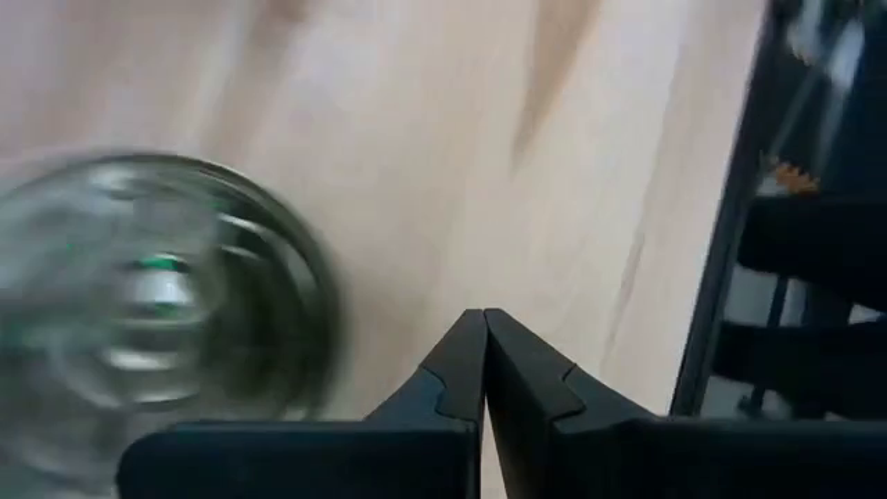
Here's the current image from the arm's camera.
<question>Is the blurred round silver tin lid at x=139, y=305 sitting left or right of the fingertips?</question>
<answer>Left</answer>
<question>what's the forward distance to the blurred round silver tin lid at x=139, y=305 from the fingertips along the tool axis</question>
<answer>2.2 centimetres</answer>
